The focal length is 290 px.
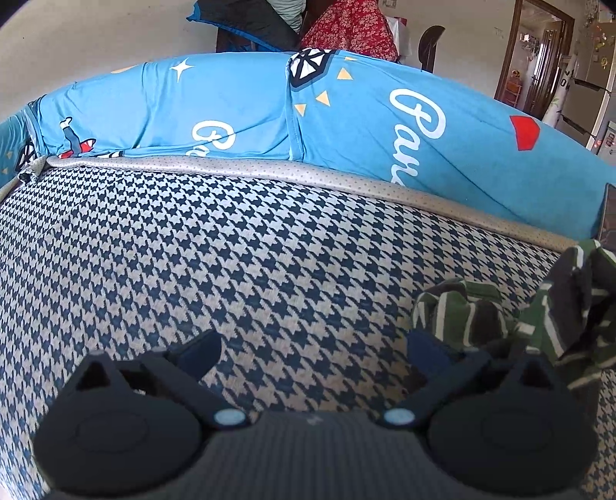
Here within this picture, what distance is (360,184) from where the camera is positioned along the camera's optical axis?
1.216 ft

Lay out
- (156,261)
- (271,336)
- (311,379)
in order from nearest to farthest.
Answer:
(311,379) < (271,336) < (156,261)

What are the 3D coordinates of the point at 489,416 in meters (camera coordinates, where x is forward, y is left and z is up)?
(0.052, -0.042, -0.036)

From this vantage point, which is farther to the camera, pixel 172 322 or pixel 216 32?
pixel 216 32

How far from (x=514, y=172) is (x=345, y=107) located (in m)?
0.271

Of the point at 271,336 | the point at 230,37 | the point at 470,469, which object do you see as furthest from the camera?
the point at 230,37

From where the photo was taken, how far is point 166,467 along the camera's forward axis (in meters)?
0.039

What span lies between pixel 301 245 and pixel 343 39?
1.137 m

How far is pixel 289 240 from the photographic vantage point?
0.308 metres

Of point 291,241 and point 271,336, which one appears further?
point 291,241

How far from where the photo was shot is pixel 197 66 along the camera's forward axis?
34.1 cm

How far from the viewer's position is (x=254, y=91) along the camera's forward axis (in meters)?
0.351

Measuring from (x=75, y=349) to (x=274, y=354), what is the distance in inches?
7.97

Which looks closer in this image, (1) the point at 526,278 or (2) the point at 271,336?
(2) the point at 271,336

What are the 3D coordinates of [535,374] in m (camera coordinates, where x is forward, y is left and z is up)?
(0.070, -0.075, -0.037)

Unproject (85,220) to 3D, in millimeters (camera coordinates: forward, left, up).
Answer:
(312, 331, 64)

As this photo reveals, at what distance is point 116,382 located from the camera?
0.204 feet

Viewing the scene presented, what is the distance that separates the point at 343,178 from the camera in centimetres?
37.3

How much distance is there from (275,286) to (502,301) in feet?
0.816

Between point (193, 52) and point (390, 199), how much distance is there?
5.085 ft

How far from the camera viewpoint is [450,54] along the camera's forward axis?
2.606m

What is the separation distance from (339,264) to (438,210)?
17.6cm

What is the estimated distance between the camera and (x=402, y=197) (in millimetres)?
366
